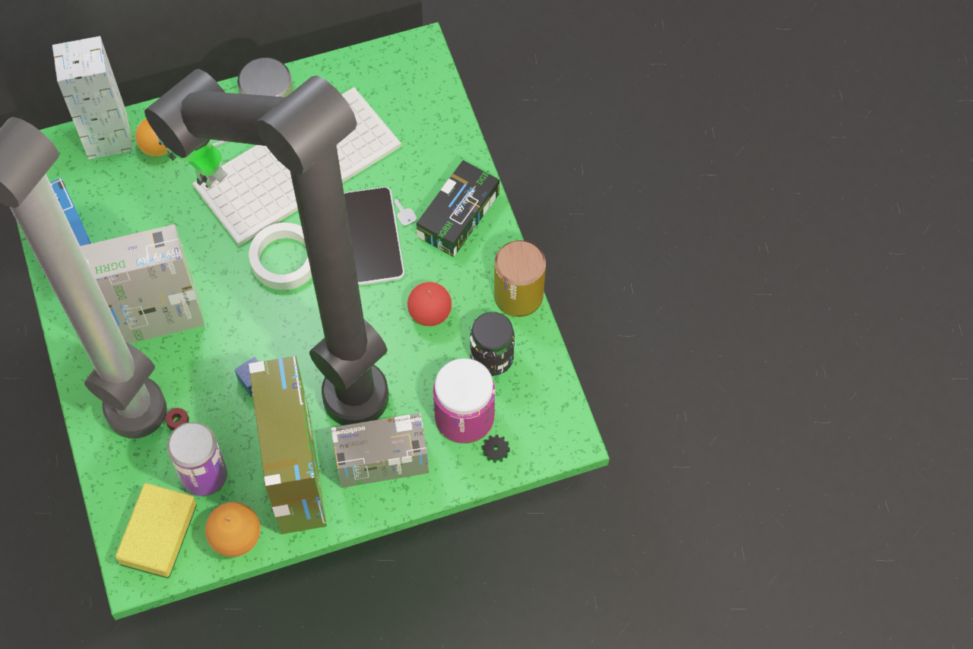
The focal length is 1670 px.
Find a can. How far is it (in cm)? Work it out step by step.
Pixel: (197, 458)
Opposite edges: (175, 468), (219, 449)
Size in the image = √((219 − 175)² + (468 − 449)²) = 48 px
Actual size ≈ 6.4 cm
Distance = focal length × actual size ÷ size in the image = 1670 × 6.4 ÷ 48 = 222.7 cm
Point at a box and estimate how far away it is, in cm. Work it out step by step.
Pixel: (93, 97)
Opposite edges: (67, 106), (118, 89)
Size in the image = √((118 − 67)² + (106 − 89)²) = 54 px
Actual size ≈ 8.0 cm
Distance = focal length × actual size ÷ size in the image = 1670 × 8.0 ÷ 54 = 247.4 cm
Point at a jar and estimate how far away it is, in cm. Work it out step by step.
Pixel: (464, 400)
Opposite edges: (433, 401), (494, 401)
Size in the image = 494 − 433 = 61 px
Actual size ≈ 8.4 cm
Distance = focal length × actual size ÷ size in the image = 1670 × 8.4 ÷ 61 = 230.0 cm
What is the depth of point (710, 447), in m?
3.121
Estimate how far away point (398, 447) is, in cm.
231.1
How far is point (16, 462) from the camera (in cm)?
310.3
